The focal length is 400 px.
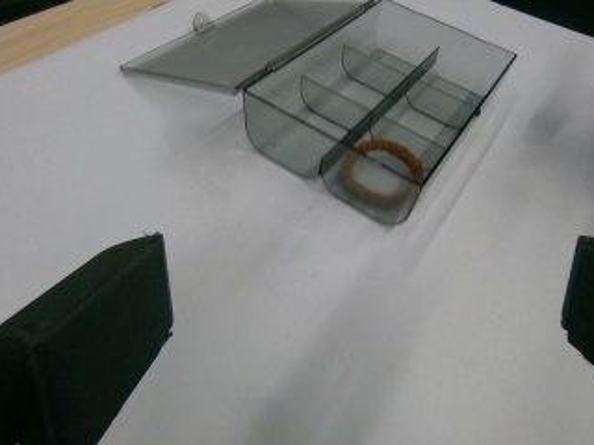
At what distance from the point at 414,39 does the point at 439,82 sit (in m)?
0.042

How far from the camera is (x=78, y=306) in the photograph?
0.064 m

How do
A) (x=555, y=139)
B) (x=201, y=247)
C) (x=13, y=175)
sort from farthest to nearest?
(x=555, y=139), (x=13, y=175), (x=201, y=247)

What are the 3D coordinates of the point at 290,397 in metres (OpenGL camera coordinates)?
(-0.003, -0.082, -0.188)

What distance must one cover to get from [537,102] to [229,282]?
309 mm

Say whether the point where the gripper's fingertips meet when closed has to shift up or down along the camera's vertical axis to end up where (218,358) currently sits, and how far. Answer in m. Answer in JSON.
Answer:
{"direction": "down", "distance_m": 0.058}

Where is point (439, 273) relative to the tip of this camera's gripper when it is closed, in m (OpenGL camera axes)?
(0.065, -0.023, -0.120)

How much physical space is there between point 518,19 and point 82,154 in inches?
17.93

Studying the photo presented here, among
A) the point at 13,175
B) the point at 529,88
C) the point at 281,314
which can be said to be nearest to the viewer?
the point at 281,314

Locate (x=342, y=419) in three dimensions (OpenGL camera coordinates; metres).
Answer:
(0.021, -0.091, -0.183)

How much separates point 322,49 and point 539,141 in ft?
0.616

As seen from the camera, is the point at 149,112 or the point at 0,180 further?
the point at 149,112

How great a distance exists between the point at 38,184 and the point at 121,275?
8.56 inches

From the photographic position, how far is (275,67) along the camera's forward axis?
0.862ft

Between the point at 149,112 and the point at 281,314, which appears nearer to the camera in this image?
the point at 281,314

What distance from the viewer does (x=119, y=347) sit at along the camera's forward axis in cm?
7.4

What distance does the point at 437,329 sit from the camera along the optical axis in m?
0.211

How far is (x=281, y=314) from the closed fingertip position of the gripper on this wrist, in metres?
0.111

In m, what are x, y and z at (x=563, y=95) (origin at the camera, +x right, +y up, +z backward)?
(0.245, 0.117, -0.348)

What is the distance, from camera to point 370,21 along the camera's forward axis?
0.335 metres

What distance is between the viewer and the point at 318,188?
264 millimetres

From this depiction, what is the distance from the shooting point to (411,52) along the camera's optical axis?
0.351 meters

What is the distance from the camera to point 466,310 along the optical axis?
0.717ft

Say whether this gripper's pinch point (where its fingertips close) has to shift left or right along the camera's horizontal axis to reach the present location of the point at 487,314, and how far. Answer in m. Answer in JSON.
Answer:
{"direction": "right", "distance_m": 0.088}

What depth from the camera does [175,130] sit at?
0.286 m

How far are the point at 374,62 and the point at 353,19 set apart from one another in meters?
0.037

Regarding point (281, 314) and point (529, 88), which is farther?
point (529, 88)
